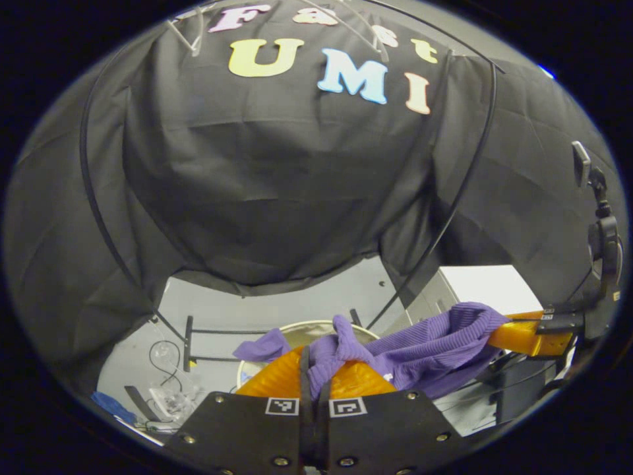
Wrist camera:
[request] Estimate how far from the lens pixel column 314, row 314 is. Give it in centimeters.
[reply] approximately 105.8 centimeters
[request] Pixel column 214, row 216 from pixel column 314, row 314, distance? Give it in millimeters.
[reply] approximately 752 millimeters
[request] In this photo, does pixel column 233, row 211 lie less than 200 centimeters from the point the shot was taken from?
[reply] yes
